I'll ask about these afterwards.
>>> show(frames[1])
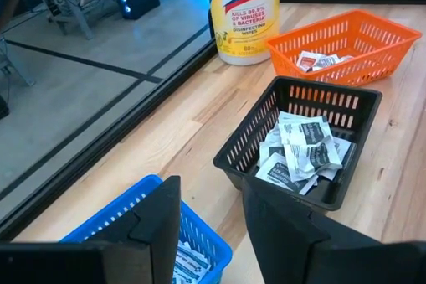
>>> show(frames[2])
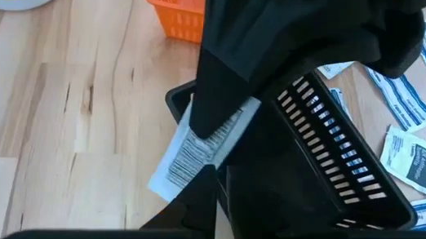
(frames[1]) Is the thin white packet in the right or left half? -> right
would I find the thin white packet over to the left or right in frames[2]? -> right
